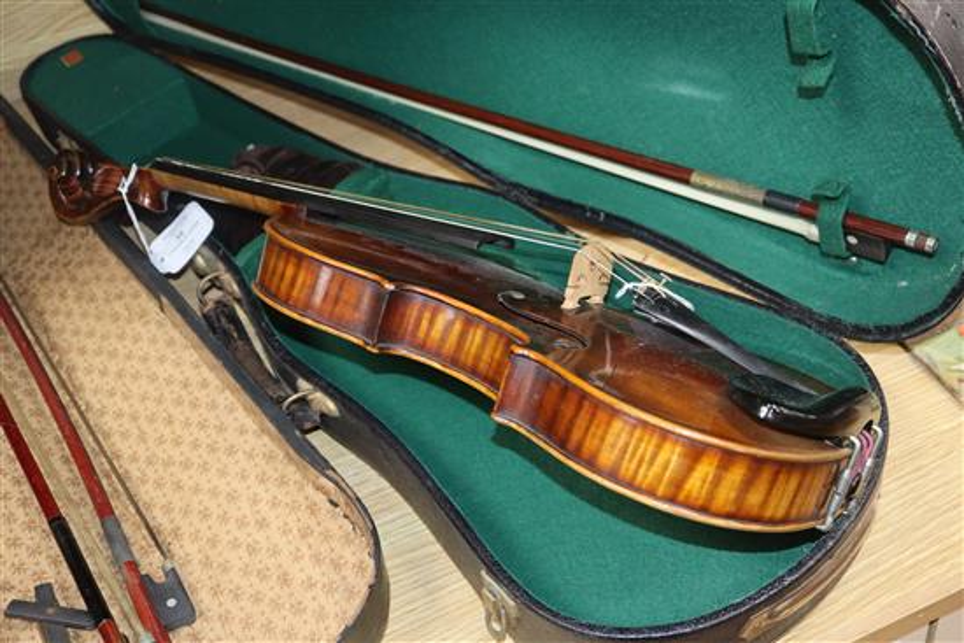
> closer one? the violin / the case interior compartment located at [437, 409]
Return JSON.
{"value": "violin"}
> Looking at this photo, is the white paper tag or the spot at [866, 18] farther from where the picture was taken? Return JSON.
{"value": "white paper tag"}
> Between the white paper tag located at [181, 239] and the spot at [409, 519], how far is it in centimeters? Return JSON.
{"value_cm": 25.4}
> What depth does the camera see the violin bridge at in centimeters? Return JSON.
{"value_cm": 108.6}
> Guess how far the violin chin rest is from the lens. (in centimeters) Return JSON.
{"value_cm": 94.7}
